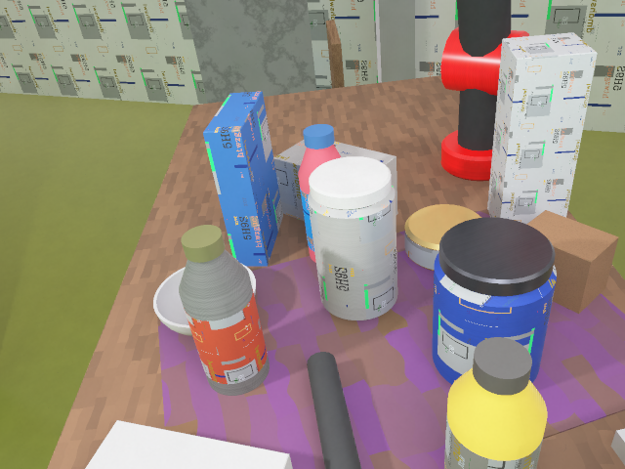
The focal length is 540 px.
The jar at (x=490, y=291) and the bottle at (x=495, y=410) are 9.5 cm apart.
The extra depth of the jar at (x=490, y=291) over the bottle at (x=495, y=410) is 7.3 cm.
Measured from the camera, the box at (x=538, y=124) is 51.2 cm away.
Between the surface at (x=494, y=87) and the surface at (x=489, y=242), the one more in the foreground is the surface at (x=489, y=242).
